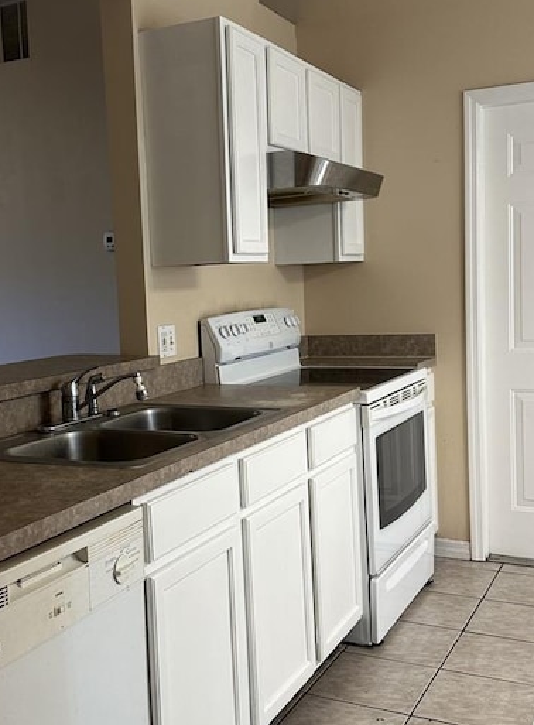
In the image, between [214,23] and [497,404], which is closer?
[214,23]

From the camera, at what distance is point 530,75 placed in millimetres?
3817

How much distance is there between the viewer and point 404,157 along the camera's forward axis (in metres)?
4.09

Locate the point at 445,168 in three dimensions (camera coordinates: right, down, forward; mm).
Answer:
(790, -860, 4009)

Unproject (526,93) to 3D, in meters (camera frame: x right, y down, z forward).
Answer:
(1.09, -1.13, 3.82)

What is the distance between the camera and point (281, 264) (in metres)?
4.10

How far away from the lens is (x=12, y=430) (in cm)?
237

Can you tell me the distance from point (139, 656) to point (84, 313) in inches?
134

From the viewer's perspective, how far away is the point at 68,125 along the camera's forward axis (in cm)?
495

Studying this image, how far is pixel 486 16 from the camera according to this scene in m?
3.87

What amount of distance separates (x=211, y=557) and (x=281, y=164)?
5.26ft

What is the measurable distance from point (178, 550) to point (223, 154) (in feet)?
4.66

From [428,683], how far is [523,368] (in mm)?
1582

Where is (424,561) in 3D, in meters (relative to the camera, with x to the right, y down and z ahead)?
(0.65, 0.83, 3.74)

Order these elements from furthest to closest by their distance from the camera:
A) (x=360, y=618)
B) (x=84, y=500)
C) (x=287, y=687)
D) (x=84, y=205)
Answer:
(x=84, y=205) → (x=360, y=618) → (x=287, y=687) → (x=84, y=500)

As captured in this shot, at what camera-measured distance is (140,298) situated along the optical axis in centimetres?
305

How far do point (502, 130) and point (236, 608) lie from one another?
2571mm

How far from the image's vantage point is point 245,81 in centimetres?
299

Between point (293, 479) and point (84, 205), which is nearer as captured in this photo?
point (293, 479)

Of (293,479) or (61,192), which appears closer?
(293,479)

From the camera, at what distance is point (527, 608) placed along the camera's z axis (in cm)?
355

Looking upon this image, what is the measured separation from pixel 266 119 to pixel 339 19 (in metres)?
1.26

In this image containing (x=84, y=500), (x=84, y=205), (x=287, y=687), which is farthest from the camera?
(x=84, y=205)
